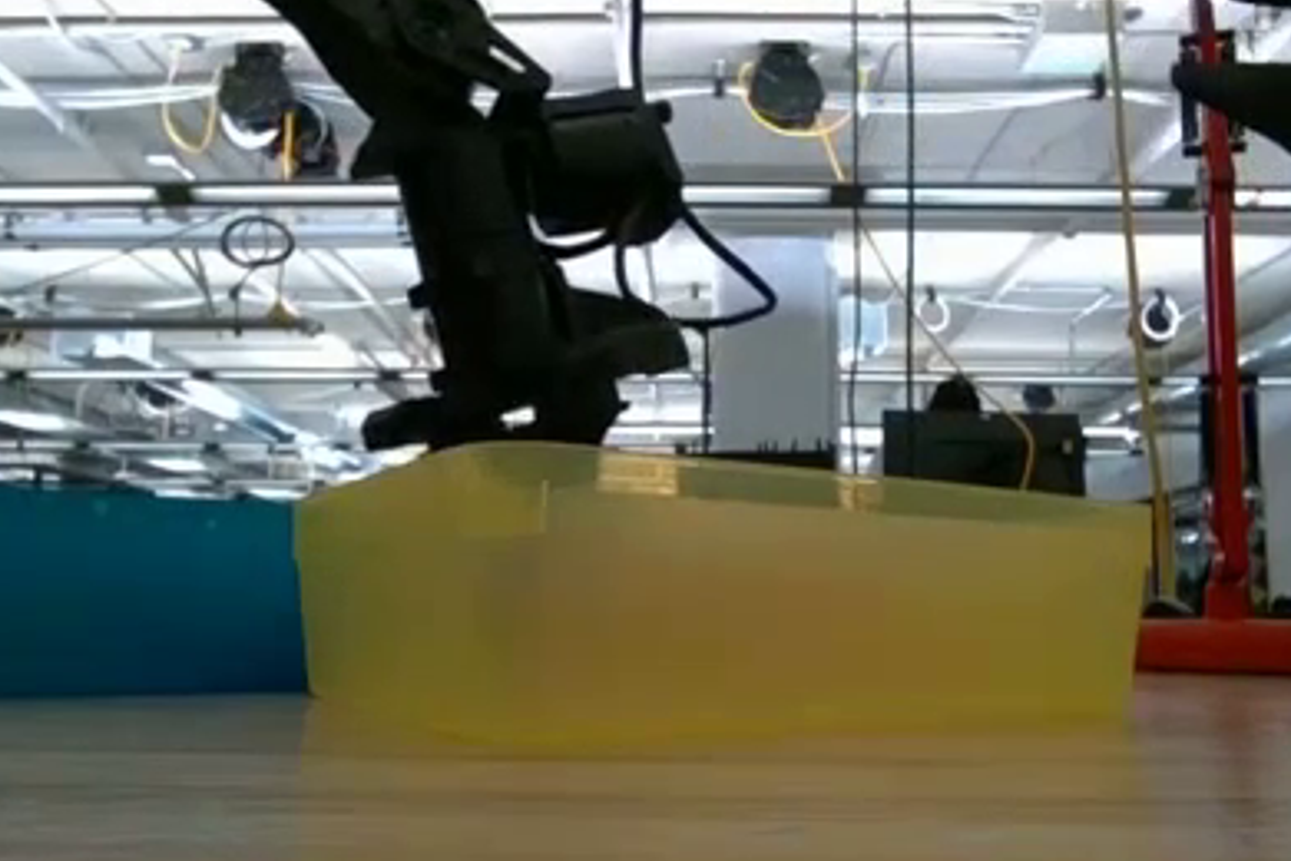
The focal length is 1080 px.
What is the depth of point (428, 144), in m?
0.49
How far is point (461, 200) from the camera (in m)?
0.49
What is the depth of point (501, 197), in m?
0.50
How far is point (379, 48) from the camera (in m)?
0.48
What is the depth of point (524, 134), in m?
0.52
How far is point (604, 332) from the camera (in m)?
0.44
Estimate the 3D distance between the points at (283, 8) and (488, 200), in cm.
13.8
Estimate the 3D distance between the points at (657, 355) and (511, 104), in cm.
14.9
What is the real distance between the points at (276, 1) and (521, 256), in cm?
16.8
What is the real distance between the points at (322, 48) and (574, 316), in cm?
17.4
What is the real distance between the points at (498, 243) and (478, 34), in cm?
9.4
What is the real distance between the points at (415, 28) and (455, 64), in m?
0.02
